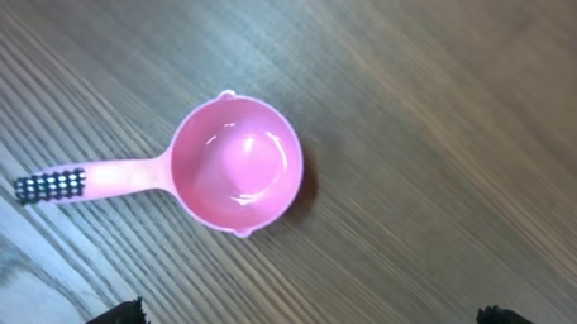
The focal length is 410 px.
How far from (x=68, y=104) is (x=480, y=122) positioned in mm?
263

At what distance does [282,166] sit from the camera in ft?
0.845

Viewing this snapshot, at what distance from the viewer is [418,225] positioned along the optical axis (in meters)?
0.250

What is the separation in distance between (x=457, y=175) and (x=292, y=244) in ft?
0.367

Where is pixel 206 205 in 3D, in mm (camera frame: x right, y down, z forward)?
(-47, 26, 245)

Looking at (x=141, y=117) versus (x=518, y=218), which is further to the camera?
(x=141, y=117)

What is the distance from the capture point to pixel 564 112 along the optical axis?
0.245 metres

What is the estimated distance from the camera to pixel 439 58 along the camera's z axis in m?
0.255

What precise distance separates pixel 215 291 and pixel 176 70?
0.469 ft

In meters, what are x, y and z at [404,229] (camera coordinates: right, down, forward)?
(0.073, 0.042, 0.250)

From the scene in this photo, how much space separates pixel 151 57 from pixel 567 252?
291 mm

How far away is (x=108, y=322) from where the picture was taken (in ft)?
0.273

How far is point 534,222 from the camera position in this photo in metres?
0.242

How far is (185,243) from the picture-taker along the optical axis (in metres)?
0.264

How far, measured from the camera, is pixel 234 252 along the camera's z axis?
261mm

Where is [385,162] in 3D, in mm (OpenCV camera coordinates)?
(61, 0, 254)

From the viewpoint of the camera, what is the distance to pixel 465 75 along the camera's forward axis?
0.253 meters

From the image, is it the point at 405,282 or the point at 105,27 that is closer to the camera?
the point at 405,282

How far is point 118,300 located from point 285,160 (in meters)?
0.140

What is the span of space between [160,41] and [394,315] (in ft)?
0.751
